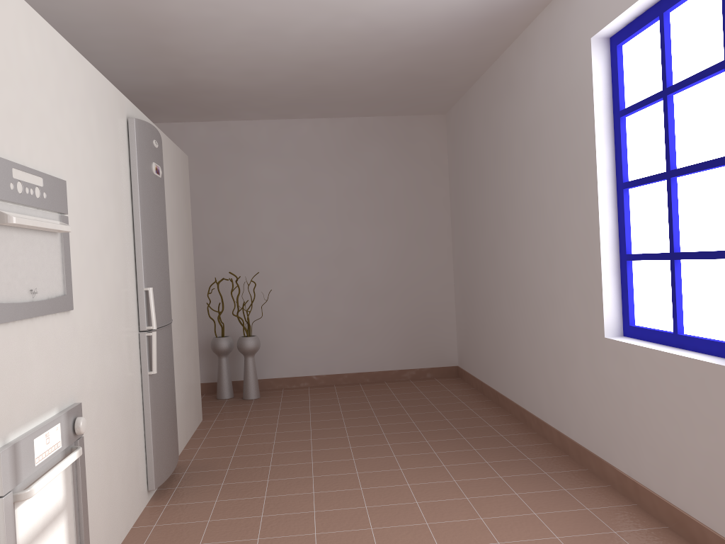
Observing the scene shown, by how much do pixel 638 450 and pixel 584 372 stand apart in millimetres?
572

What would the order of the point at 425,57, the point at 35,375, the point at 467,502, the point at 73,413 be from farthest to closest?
the point at 425,57 > the point at 467,502 > the point at 73,413 > the point at 35,375

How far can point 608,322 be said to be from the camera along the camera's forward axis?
3.02 m

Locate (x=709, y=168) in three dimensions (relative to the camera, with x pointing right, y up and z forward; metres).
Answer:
(1.29, 0.38, 2.33)

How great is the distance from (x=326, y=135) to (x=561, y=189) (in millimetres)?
2945

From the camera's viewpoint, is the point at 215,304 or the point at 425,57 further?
the point at 215,304

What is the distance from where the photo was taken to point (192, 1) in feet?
10.4

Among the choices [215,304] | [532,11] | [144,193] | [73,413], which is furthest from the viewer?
[215,304]

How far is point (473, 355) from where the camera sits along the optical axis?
5434mm

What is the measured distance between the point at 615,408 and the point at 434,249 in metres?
3.19

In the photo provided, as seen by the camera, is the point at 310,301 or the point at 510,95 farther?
the point at 310,301

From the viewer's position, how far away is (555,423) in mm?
3682

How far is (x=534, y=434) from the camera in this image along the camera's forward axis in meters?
3.93

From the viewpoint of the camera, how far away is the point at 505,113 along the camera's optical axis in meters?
4.28

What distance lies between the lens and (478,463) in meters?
3.43

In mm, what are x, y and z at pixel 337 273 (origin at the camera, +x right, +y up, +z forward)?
(-236, -17, 5890)

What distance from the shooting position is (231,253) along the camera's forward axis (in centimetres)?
580

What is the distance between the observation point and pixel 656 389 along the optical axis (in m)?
2.59

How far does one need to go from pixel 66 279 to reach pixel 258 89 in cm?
303

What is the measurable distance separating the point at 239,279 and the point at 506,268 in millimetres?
2561

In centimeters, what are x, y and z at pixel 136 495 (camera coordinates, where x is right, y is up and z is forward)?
(-104, -103, 290)

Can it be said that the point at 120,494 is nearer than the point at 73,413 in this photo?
No

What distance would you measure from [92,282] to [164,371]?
0.99 m
